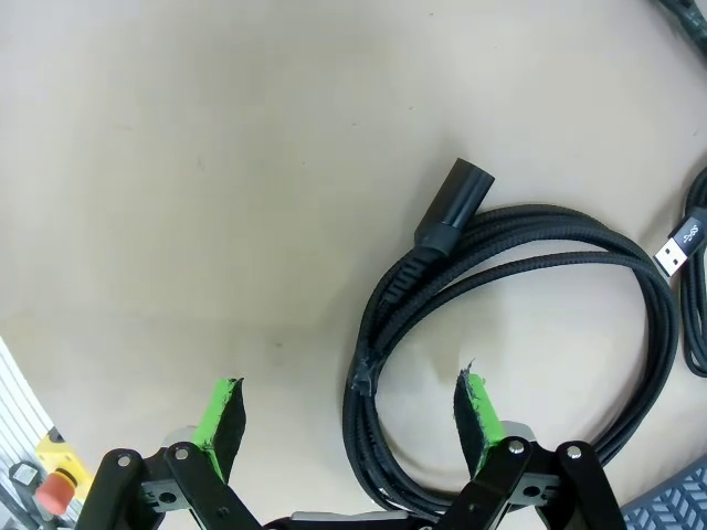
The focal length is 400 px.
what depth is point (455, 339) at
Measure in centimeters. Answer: 15.8 centimeters.
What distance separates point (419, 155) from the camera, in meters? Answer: 0.136 meters.
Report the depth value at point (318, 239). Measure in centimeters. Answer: 14.5 centimeters.
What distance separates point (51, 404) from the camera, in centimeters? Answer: 17.0 centimeters.
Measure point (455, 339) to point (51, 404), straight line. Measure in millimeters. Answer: 217 millimeters.
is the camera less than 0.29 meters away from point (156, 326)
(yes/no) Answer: Yes.
